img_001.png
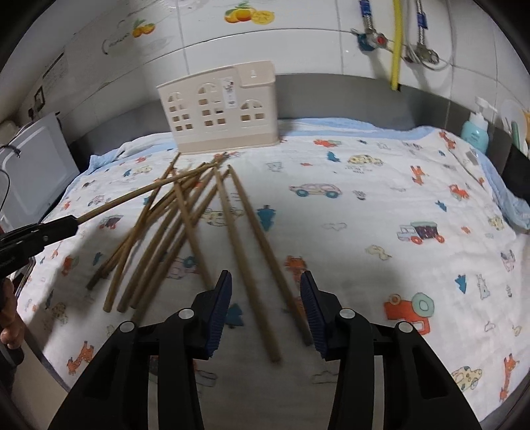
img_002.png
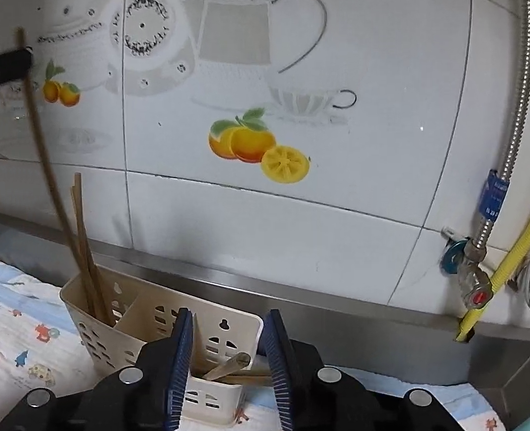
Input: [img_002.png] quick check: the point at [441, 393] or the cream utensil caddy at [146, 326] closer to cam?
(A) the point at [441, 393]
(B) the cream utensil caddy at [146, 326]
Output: (B)
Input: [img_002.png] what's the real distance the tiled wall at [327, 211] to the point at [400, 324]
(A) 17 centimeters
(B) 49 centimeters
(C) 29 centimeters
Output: (A)
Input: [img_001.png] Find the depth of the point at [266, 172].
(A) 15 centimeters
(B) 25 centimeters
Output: (B)
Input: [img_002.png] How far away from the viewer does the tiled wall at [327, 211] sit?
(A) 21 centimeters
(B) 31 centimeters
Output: (B)
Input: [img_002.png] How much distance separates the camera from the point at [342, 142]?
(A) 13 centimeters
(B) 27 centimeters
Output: (B)
